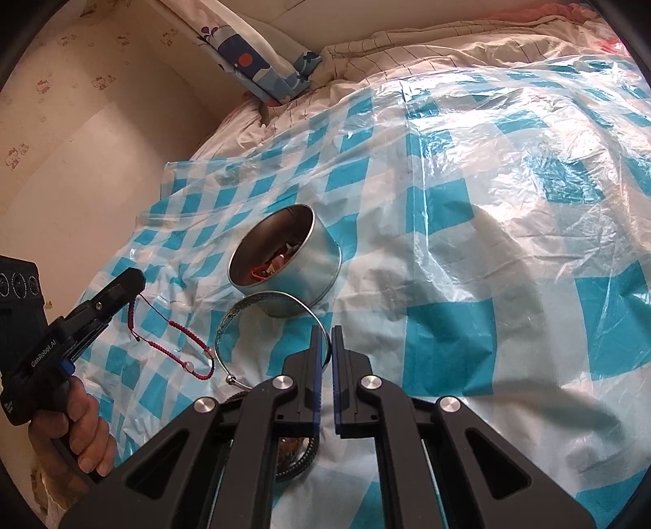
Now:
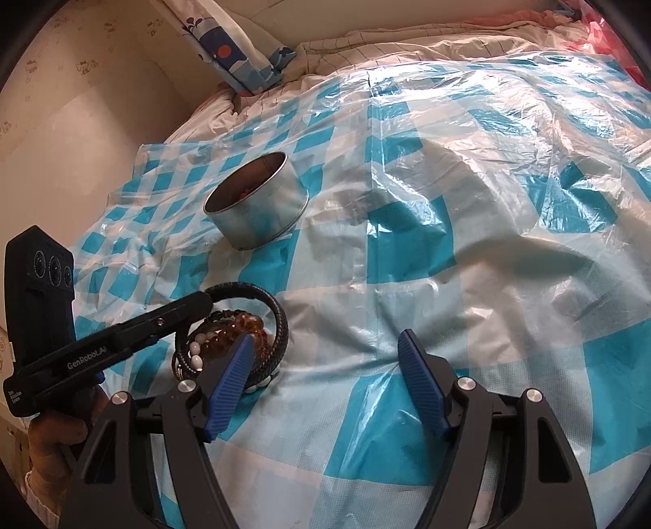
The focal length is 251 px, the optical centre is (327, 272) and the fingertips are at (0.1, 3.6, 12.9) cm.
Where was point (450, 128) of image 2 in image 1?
[505, 190]
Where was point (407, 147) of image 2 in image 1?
[455, 213]
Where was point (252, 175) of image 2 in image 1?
[280, 225]
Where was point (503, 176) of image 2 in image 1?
[563, 285]
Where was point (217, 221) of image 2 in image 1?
[247, 292]
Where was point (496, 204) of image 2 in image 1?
[549, 336]
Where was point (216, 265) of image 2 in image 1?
[247, 332]
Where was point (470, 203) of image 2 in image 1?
[521, 324]
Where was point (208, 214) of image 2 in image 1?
[235, 284]
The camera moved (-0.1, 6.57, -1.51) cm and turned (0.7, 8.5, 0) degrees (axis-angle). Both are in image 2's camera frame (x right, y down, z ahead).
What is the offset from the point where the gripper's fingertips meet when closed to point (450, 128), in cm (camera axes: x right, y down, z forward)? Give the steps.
Match in image 1: (505, 190)
Lens distortion: too large to triangulate
Estimated depth ≈ 17.0 cm
Right of the camera ≈ 10.6 cm
Down from the camera ≈ -12.4 cm
From the fingertips = (right, down, depth) − fingertips = (10.6, -12.4, 17.0) − (0.1, 3.6, 12.9) = (10.5, -16.0, 4.1) cm
If I closed now, would that point be between the fingertips? no
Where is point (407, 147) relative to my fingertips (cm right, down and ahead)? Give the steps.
Match in image 1: (455, 213)
Lens distortion: too large to triangulate
Estimated depth ≈ 18.4 cm
Right of the camera ≈ 6.7 cm
Down from the camera ≈ -10.5 cm
From the fingertips = (right, down, depth) − fingertips = (6.7, -10.5, 18.4) − (0.1, 3.6, 12.9) = (6.6, -14.1, 5.5) cm
If I closed now, would that point be between the fingertips? no
